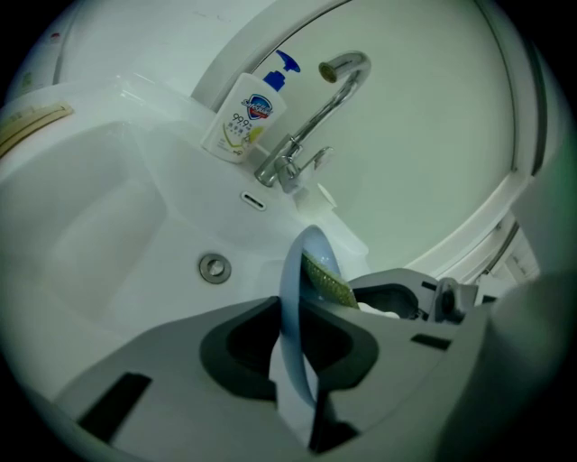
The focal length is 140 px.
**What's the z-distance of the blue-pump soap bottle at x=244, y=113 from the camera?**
The range from the camera to the blue-pump soap bottle at x=244, y=113 is 15.7 cm.

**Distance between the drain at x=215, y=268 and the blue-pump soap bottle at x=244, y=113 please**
The distance of the drain at x=215, y=268 from the blue-pump soap bottle at x=244, y=113 is about 27.5 cm.

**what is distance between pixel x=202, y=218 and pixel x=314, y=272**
The actual distance between pixel x=202, y=218 and pixel x=314, y=272 is close to 24.3 cm.

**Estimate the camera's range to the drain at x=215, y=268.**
Along the camera's viewing axis, the drain at x=215, y=268 is 24.8 cm out.

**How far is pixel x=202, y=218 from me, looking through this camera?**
The depth at pixel x=202, y=218 is 24.8 cm.

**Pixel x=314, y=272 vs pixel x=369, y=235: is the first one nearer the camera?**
yep

